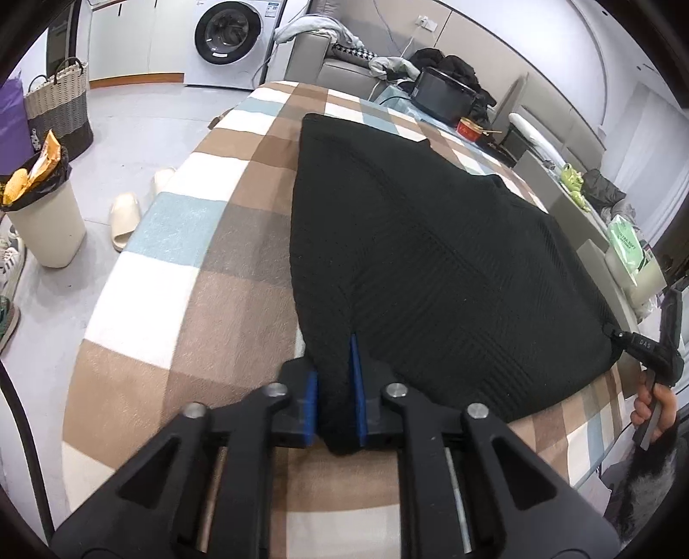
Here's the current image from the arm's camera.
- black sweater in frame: yes
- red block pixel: no red block in this image
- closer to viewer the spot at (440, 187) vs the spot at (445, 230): spot at (445, 230)
